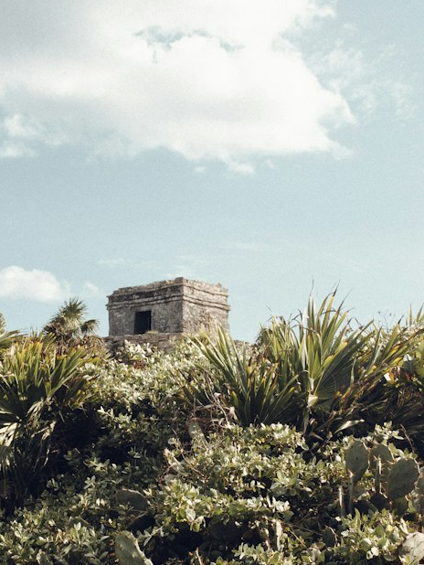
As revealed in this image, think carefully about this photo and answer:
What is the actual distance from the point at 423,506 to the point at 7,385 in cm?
392

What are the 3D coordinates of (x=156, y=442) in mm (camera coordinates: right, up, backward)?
(-469, -1364, -6821)

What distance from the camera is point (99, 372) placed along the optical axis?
7799 millimetres

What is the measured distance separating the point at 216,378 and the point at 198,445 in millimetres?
1014

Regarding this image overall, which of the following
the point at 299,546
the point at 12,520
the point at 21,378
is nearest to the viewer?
the point at 299,546

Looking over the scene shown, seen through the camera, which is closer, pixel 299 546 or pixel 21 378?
pixel 299 546

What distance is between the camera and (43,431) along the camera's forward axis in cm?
718

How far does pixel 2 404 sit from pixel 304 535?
333 cm

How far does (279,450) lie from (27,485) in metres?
2.51

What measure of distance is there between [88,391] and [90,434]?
407 millimetres

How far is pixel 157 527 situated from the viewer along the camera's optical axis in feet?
17.1

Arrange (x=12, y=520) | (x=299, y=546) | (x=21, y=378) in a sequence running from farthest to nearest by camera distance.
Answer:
1. (x=21, y=378)
2. (x=12, y=520)
3. (x=299, y=546)

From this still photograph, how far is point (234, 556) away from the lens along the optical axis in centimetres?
491

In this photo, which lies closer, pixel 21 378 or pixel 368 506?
pixel 368 506

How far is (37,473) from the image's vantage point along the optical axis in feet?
23.6

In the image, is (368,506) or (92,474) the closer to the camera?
(368,506)

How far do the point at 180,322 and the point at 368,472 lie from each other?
23587mm

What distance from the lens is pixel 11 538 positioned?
5659mm

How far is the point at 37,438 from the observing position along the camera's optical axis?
725 cm

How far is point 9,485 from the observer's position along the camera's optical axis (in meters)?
7.07

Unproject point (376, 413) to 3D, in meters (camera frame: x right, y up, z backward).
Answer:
(1.42, -1.14, -7.08)

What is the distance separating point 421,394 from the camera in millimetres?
7254

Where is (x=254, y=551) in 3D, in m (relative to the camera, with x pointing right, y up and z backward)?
(0.26, -1.60, -4.69)
